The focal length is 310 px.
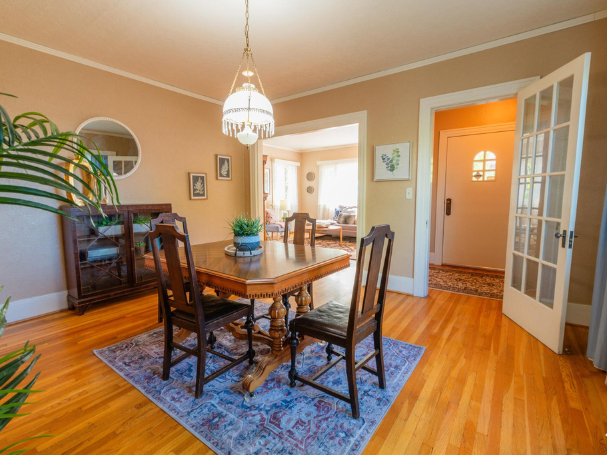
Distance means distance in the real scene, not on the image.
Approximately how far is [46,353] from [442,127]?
205 inches

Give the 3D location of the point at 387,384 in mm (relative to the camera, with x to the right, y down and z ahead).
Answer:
(505, 946, 1910)

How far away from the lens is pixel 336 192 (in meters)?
9.02

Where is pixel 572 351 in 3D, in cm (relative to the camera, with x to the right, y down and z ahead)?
(190, 88, 228)

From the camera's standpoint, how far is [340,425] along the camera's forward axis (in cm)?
158

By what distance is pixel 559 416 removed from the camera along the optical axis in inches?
65.1

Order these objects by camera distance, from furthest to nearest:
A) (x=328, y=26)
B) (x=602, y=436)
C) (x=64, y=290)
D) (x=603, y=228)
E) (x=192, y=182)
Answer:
(x=192, y=182), (x=64, y=290), (x=328, y=26), (x=603, y=228), (x=602, y=436)

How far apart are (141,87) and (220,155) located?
4.08ft

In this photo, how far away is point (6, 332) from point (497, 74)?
4.81m

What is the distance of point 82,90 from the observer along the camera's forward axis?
3.01 meters

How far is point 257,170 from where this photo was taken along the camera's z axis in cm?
457

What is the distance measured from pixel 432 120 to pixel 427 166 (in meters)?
0.47

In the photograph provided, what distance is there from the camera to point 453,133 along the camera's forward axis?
15.1ft

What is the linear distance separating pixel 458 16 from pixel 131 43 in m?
2.70

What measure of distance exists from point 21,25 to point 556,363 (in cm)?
462

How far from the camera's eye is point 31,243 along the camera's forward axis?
9.15ft

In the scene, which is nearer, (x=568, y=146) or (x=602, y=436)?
(x=602, y=436)

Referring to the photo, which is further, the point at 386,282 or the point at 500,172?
the point at 500,172

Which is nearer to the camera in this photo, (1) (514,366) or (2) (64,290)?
(1) (514,366)

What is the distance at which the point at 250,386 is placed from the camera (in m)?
1.76

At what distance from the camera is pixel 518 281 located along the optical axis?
2.78 m

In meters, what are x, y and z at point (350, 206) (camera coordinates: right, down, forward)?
(1.22, -0.54, 8.29)

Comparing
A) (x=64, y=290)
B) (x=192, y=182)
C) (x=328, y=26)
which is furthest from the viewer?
(x=192, y=182)
